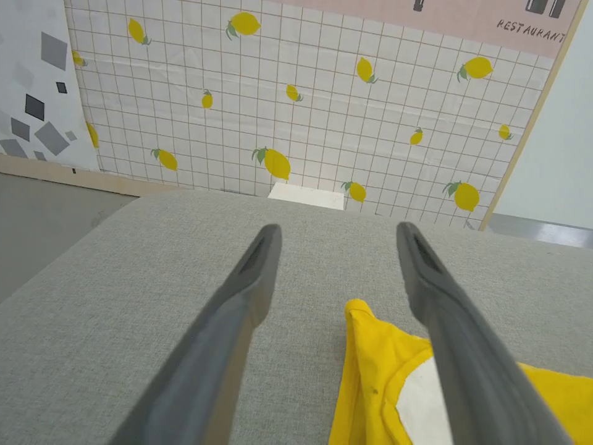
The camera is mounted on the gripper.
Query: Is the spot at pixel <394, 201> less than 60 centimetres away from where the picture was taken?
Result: no
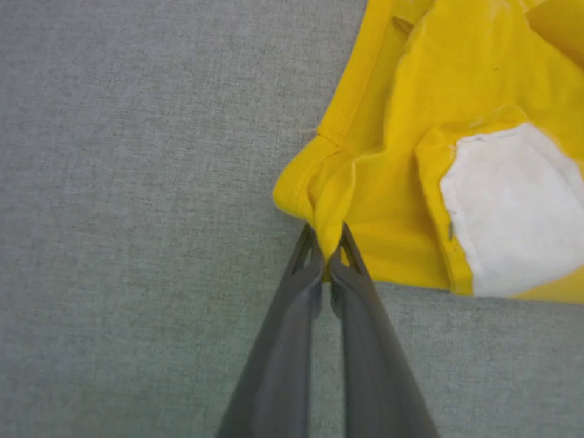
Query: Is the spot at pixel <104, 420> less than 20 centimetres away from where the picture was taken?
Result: yes
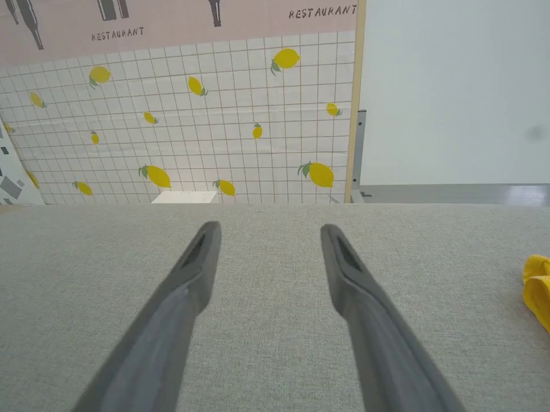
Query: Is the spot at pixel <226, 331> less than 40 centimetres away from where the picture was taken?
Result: yes
